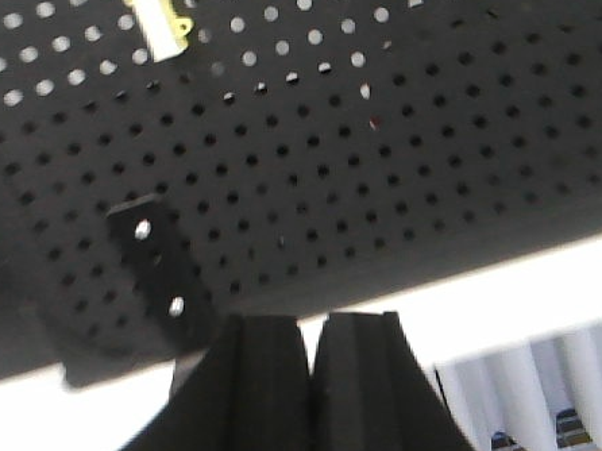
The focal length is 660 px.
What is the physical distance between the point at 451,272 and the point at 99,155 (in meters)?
0.19

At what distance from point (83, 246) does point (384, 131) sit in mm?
164

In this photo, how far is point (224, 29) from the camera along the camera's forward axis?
0.30 meters

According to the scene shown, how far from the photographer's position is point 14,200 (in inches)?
13.12

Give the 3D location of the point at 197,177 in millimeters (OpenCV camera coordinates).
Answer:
(-51, -24, 327)

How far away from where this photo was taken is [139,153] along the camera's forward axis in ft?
1.05

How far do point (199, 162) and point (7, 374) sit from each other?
0.18 meters

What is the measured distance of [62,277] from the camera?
35.1 cm

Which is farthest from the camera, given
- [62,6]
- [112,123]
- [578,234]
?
[578,234]

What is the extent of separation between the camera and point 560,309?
0.33 m

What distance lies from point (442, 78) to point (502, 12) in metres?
0.04

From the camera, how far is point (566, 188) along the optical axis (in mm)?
332

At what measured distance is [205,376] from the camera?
0.301 ft

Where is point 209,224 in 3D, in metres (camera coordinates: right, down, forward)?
(-0.046, 0.000, 0.337)

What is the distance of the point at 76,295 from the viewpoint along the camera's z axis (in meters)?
0.35

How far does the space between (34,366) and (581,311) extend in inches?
11.96

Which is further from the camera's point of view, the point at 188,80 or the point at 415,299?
the point at 415,299

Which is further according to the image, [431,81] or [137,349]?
[137,349]

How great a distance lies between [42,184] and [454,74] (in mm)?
205

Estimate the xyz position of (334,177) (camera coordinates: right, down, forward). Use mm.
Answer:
(16, -24, 328)

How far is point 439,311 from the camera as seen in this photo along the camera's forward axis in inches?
13.70

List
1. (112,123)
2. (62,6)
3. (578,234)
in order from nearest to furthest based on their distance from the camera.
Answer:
(62,6), (112,123), (578,234)

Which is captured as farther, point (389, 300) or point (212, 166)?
point (389, 300)
